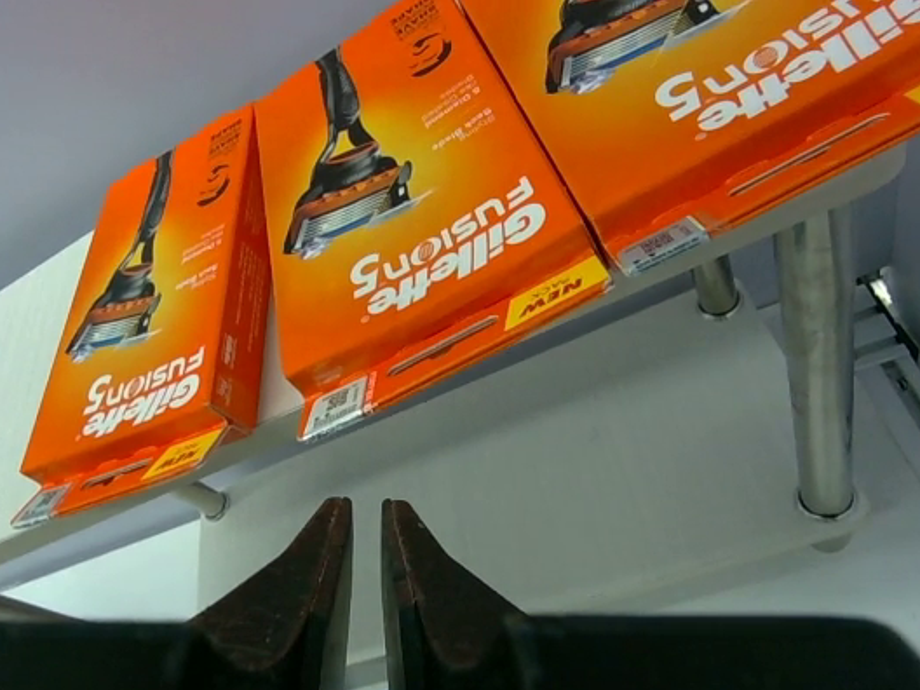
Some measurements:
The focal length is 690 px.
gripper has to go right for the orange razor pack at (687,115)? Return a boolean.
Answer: true
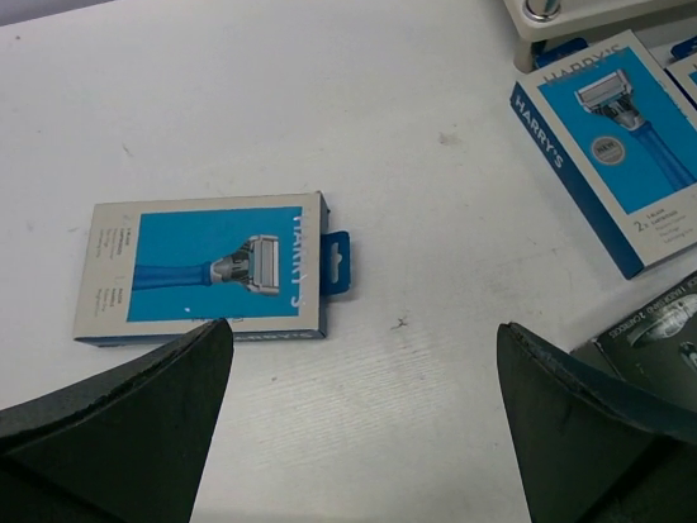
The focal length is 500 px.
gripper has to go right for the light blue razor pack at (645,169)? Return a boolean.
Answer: true
